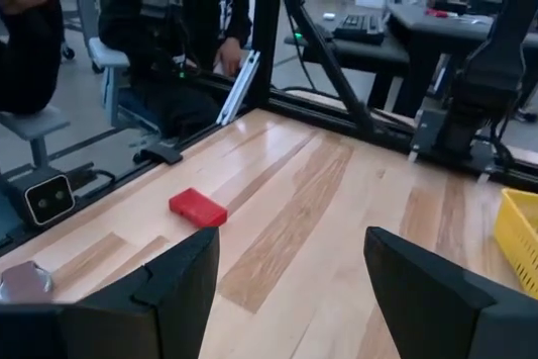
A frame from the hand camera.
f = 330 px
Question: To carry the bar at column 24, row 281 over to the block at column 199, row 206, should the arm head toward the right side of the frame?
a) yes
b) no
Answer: a) yes

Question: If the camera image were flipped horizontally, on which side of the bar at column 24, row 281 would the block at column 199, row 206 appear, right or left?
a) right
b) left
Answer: b) left

